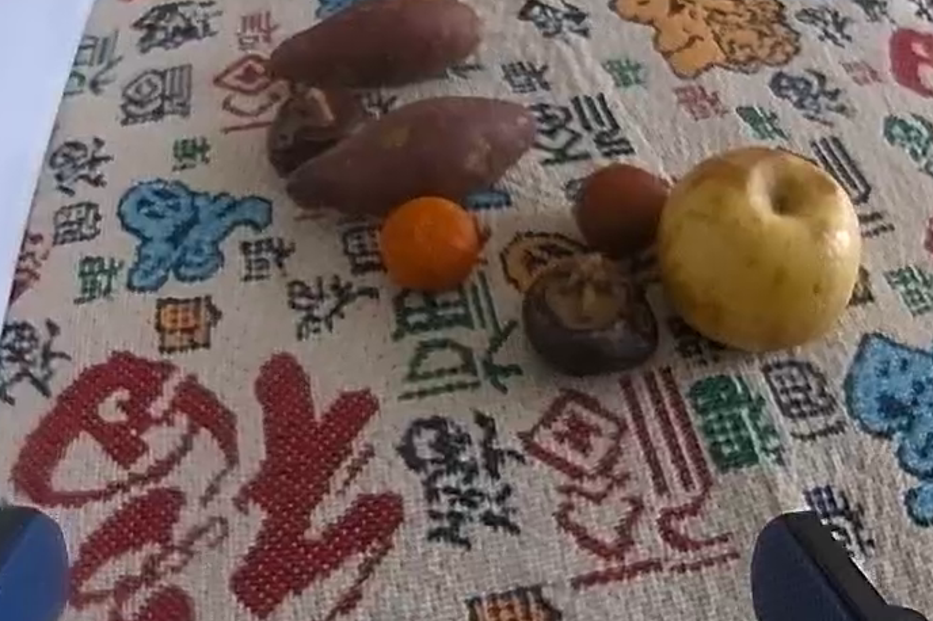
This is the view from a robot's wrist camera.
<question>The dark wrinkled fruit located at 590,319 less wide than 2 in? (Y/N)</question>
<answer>Y</answer>
